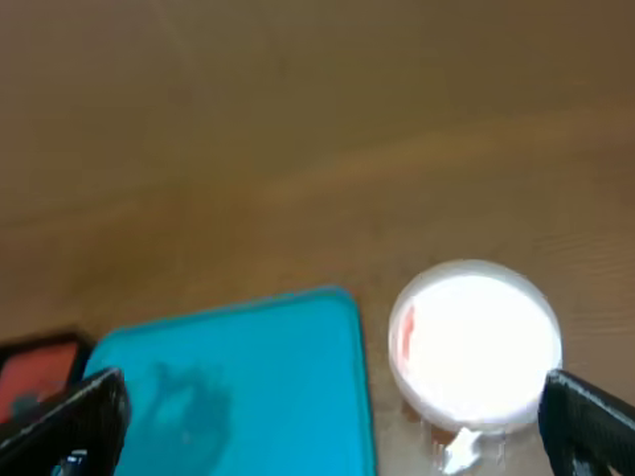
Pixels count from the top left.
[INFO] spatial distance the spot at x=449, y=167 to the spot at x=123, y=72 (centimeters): 54.1
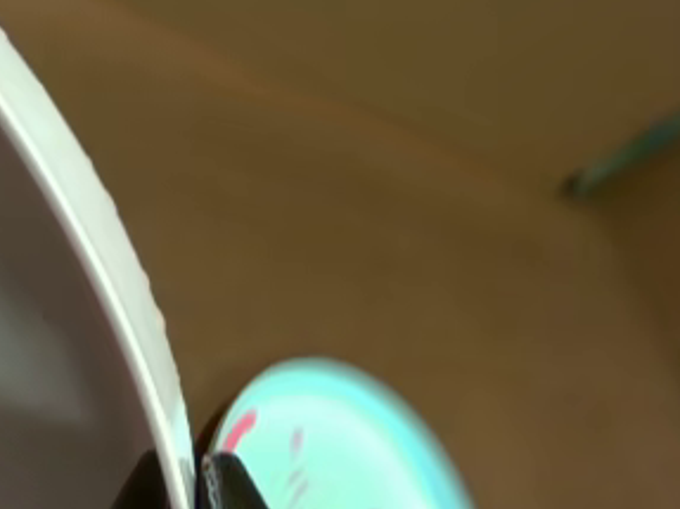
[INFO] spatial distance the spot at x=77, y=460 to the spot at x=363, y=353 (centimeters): 42.6
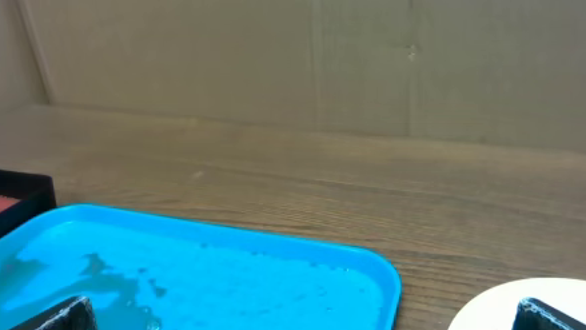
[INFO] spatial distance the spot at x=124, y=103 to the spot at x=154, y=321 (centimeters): 64.9
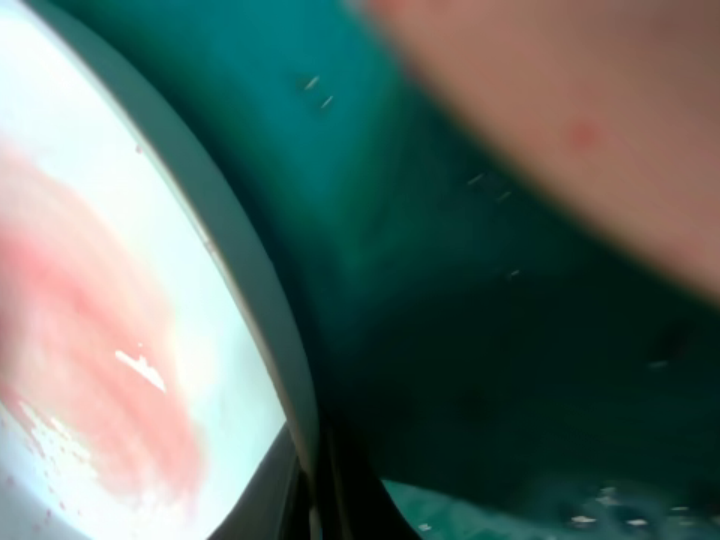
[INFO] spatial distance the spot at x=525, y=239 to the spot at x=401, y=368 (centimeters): 3.1
